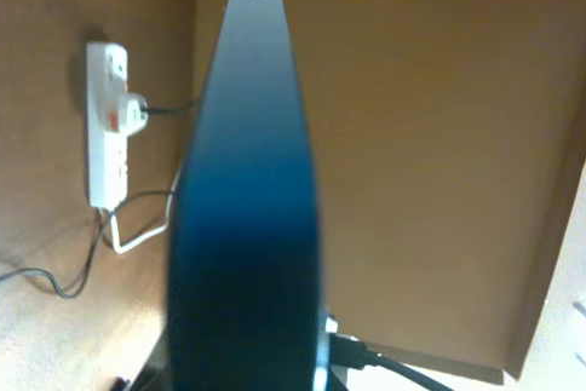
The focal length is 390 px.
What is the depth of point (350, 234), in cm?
84.6
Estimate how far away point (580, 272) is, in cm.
215.4
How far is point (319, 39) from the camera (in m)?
0.768
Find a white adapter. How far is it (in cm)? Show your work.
Location: (116, 119)
Opposite edges: (115, 43), (118, 202)
Apparent size = √((118 - 115)² + (202 - 43)²) = 159 px
Real size ≈ 20.5 cm
Distance from the camera = focal length × real size / apparent size = 390 × 20.5 / 159 = 50.3 cm
